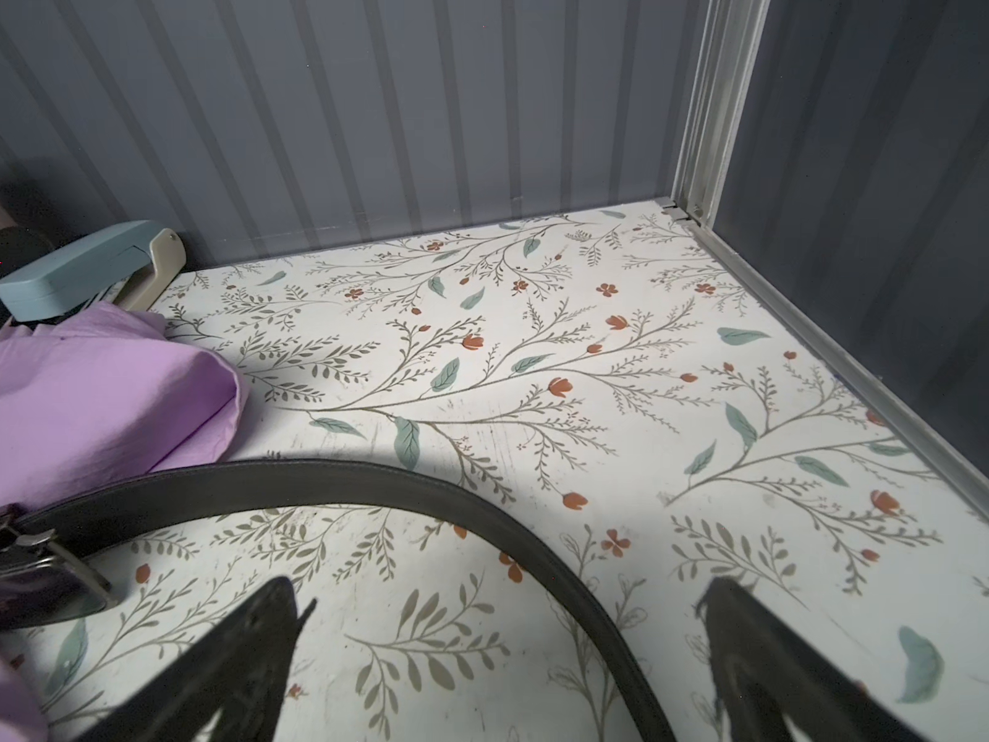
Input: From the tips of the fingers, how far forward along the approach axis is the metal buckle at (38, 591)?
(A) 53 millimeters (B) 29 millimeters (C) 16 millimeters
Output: (A)
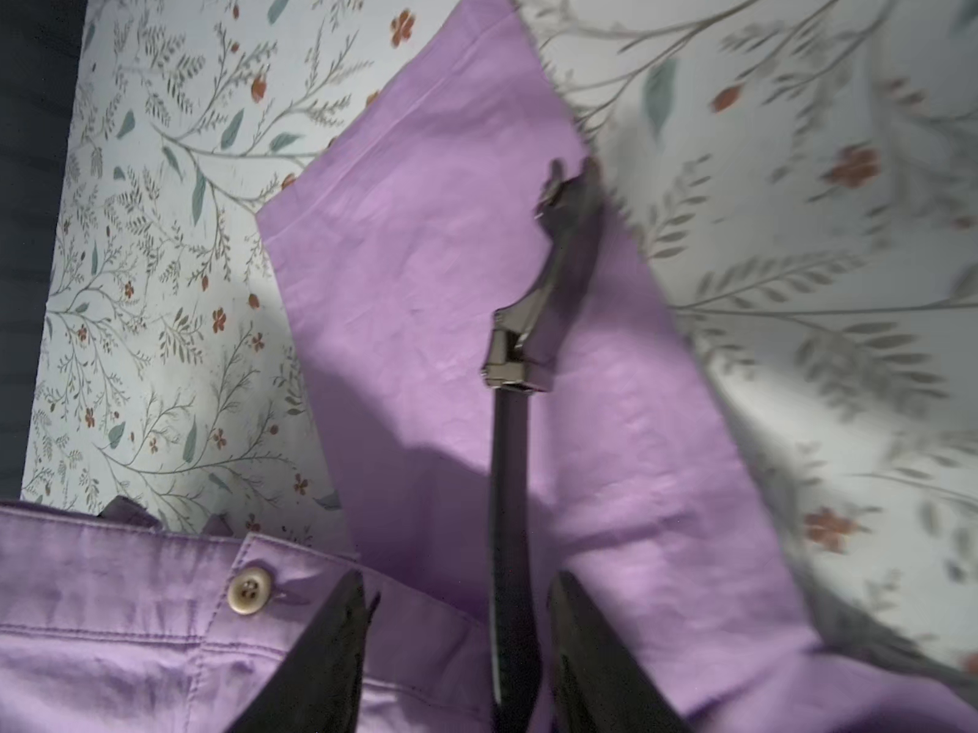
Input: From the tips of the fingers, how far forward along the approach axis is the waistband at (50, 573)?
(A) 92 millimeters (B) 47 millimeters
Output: (B)
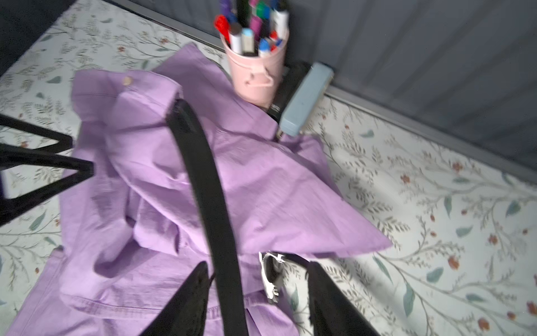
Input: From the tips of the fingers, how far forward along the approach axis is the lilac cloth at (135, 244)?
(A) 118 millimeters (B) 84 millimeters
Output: (A)
